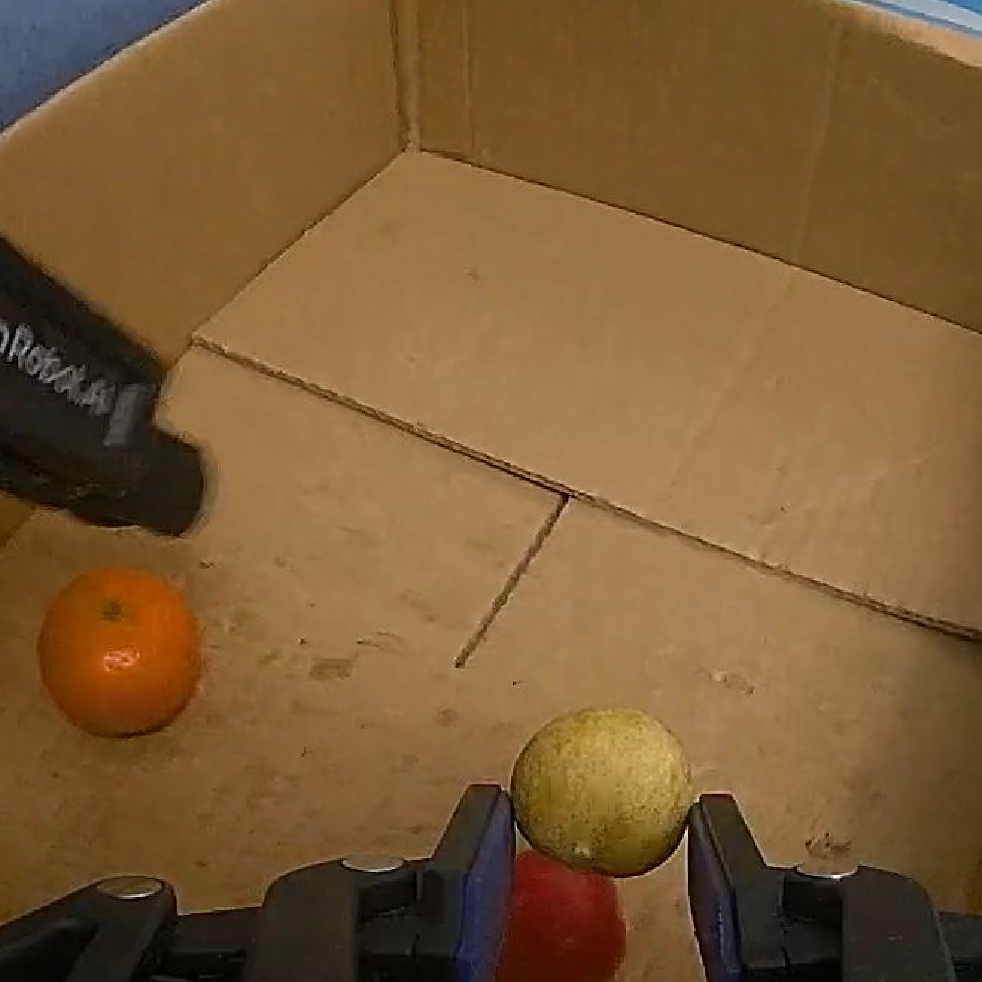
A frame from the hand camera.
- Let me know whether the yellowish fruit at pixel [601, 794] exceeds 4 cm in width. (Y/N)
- N
